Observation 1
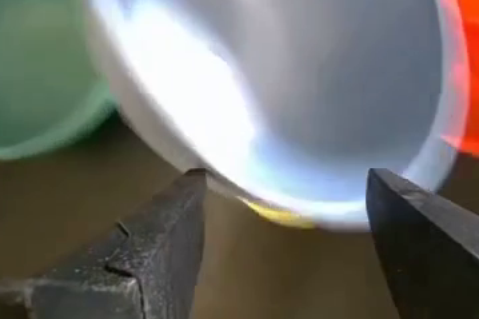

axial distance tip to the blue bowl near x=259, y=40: 9 centimetres
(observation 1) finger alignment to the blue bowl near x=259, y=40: 1 centimetre to the left / 2 centimetres up
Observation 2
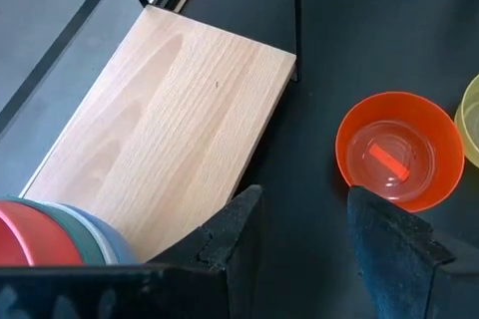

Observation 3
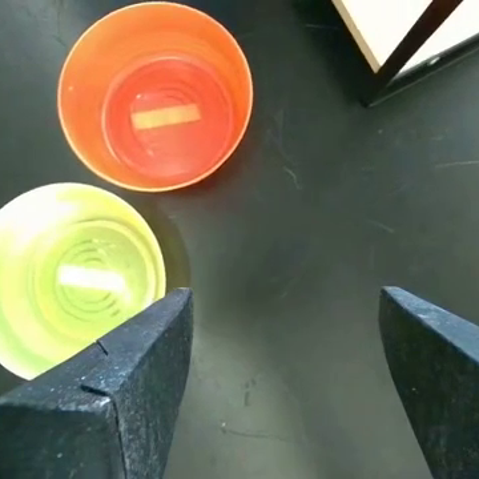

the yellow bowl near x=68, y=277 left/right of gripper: Left
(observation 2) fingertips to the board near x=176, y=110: 26 centimetres
